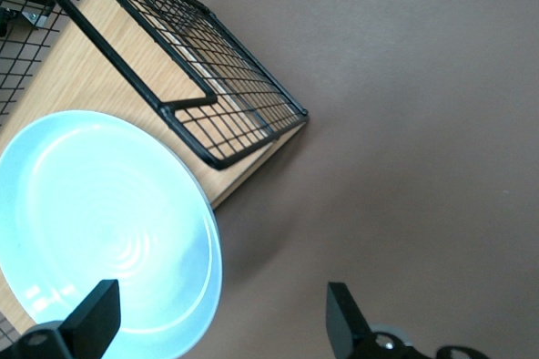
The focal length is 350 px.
(1) Is the tool tip left of the pale blue plate located at (94, 225)? Answer yes or no.
Solution: No
(2) Is the gripper going to be short of the pale blue plate located at (94, 225) even after moving 2.5 inches in the direction it points? Answer yes or no.
Solution: Yes
